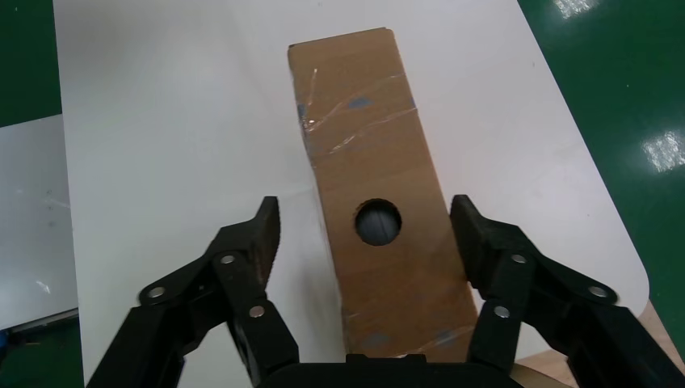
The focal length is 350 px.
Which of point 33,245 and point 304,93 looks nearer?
point 304,93

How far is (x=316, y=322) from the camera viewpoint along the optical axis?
0.347 meters

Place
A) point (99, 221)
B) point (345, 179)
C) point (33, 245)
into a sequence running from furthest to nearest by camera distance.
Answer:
point (33, 245) → point (99, 221) → point (345, 179)

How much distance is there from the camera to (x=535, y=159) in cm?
38.1

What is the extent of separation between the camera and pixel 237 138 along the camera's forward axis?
396mm

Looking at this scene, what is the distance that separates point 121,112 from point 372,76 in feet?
1.227

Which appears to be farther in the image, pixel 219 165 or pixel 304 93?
pixel 219 165

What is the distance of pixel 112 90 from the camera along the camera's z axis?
1.357ft

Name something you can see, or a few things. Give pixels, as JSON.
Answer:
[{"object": "box", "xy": [379, 195]}]

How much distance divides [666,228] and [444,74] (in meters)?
1.187

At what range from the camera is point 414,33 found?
42.0cm

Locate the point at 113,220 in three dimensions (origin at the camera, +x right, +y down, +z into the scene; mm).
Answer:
(-248, 24, 375)

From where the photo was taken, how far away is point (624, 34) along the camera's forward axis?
4.207 ft

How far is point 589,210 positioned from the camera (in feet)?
1.197

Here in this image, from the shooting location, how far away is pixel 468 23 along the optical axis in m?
0.421

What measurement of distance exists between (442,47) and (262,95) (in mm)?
219

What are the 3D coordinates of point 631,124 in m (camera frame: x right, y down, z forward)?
(0.988, -0.252, 1.202)

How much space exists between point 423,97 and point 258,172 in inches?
8.05
